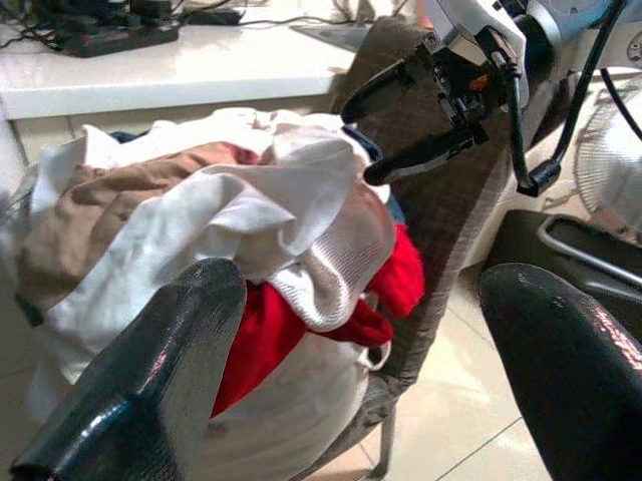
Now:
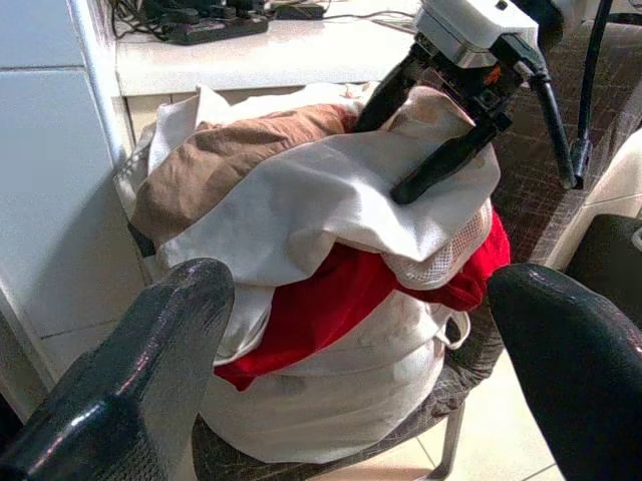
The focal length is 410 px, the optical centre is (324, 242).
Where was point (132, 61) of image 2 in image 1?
[21, 78]
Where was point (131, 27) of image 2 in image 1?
[18, 33]
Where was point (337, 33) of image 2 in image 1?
[255, 41]
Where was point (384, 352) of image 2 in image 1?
[305, 387]
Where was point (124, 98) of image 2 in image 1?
[11, 122]
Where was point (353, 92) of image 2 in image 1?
[261, 121]
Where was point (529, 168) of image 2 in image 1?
[439, 188]
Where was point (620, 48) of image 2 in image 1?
hidden
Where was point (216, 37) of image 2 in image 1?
[119, 48]
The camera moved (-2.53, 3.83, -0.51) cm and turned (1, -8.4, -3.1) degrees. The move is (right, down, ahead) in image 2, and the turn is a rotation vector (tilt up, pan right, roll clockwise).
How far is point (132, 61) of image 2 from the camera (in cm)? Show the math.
Match in image 1: (21, 78)
Lens distortion: small
With the camera's turn undone = (21, 78) rotated by (-1, 8.4, 3.1) degrees = (115, 87)
Shift in y = 87 - 61 = 26 px
Pixels from centre = 87 - 242 = -155 px
Depth = (focal length × move down - pixels from centre × move ahead) / shift = (410 × 3.83 - (-155) × (-0.51)) / 26 = (1570.3 - 79.05) / 26 = 1491.25 / 26 = 57.4 cm
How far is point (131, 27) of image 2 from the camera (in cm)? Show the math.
Match in image 1: (18, 33)
Lens distortion: small
With the camera's turn undone = (18, 33) rotated by (-1, 8.4, 3.1) degrees = (115, 47)
Shift in y = 47 - 27 = 20 px
Pixels from centre = 47 - 242 = -195 px
Depth = (focal length × move down - pixels from centre × move ahead) / shift = (410 × 3.83 - (-195) × (-0.51)) / 20 = (1570.3 - 99.45) / 20 = 1470.85 / 20 = 73.5 cm
